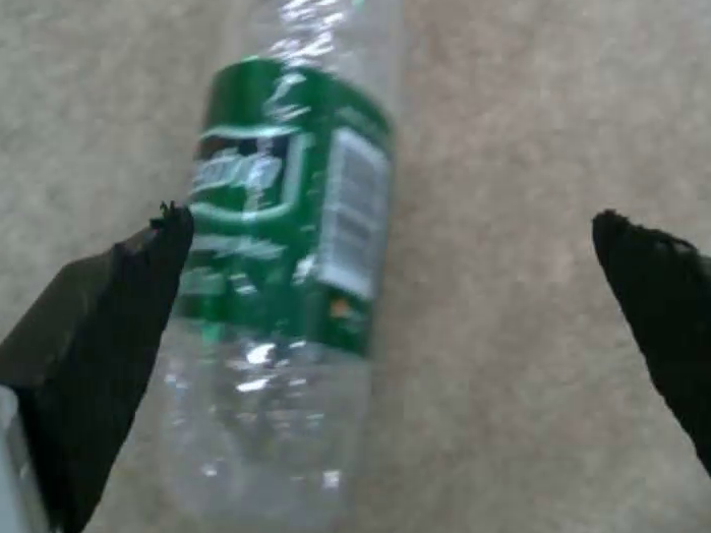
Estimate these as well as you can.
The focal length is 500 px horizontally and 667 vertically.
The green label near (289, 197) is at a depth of 0.138 m.
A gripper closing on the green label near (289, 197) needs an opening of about 0.059 m.
